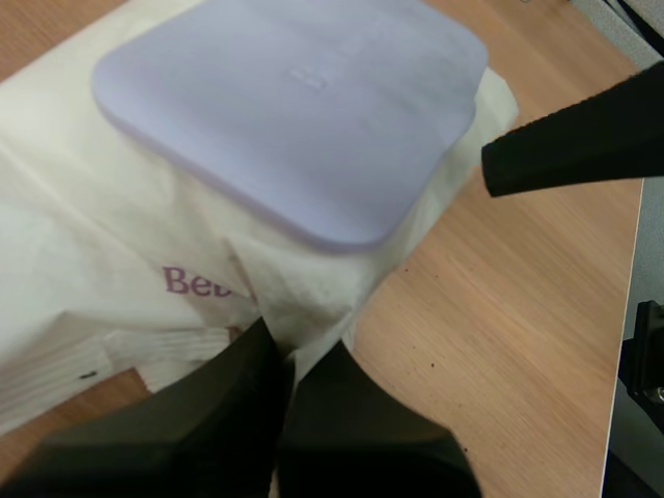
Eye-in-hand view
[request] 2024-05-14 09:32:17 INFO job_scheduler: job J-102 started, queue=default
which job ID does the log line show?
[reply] J-102
[request] I want to know how far the point at column 573, row 409 is from the camera.
[reply] Approx. 195 millimeters
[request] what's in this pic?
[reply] A dark gripper is pinching a crumpled white plastic bag on a wood-grain table, with a flat lavender rounded-corner case lying on top of the bag.
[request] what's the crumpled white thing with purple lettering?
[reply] a plastic bag or wrapper
